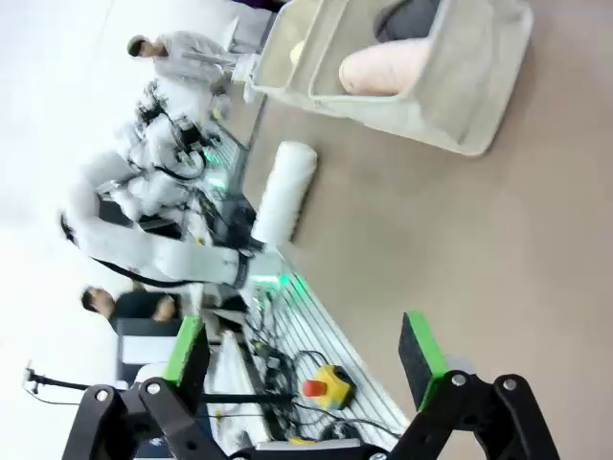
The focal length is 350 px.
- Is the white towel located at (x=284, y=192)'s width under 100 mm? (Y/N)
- Y.
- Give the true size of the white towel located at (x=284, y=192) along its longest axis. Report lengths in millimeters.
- 219 mm.
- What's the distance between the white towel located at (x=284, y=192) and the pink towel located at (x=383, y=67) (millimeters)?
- 331 mm.
